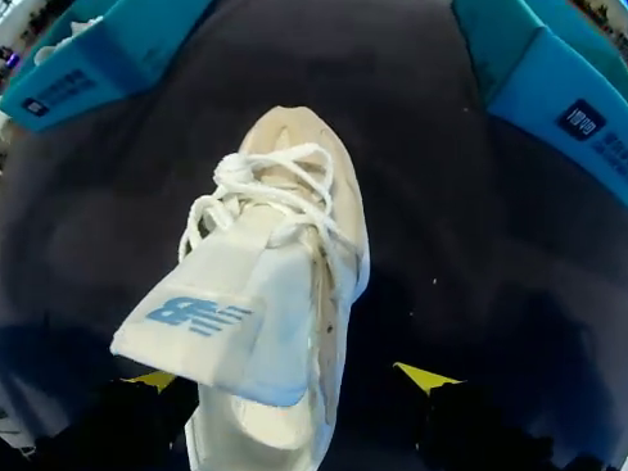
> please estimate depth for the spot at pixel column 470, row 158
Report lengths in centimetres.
About 22.9 centimetres from the camera.
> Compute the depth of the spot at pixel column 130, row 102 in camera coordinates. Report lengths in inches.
I'd say 10.9 inches.
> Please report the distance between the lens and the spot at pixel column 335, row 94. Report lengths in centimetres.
It's about 25.1 centimetres away.
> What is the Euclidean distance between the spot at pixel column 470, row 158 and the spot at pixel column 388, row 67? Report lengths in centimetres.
Around 13.6 centimetres, point to point.
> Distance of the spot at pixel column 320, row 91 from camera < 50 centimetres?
yes
